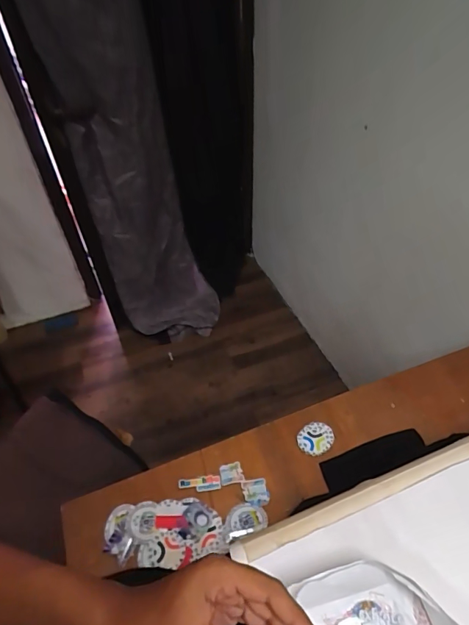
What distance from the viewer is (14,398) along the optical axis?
1.71 m

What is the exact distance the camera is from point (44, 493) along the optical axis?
1.01m

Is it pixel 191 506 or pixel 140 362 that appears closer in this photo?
pixel 191 506

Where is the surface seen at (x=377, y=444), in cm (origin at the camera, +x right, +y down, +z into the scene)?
(25.8, 23.9, 75.0)

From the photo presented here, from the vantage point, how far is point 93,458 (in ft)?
3.41

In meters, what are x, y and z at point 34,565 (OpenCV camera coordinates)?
(-0.158, 0.199, 0.326)

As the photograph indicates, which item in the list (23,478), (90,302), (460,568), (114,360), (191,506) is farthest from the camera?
(90,302)

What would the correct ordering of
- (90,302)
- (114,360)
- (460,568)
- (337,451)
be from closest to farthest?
(460,568) < (337,451) < (114,360) < (90,302)

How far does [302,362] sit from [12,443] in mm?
1180

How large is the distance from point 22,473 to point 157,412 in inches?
28.20

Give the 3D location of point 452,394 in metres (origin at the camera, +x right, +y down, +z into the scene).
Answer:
(0.439, 0.165, 0.836)

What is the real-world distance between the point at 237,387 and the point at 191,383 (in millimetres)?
199

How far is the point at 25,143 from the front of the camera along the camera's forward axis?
141.8 cm

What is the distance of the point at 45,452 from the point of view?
1.04 meters

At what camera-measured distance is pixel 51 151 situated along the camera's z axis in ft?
4.52

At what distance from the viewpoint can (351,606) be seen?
45.0cm

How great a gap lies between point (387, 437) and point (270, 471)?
8.75 inches

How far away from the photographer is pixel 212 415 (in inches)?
67.17

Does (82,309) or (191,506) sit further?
(82,309)

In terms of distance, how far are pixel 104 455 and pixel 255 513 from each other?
51.5 centimetres

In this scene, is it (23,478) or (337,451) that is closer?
(337,451)

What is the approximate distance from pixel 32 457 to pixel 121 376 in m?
0.79

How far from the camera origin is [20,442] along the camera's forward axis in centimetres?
104.1
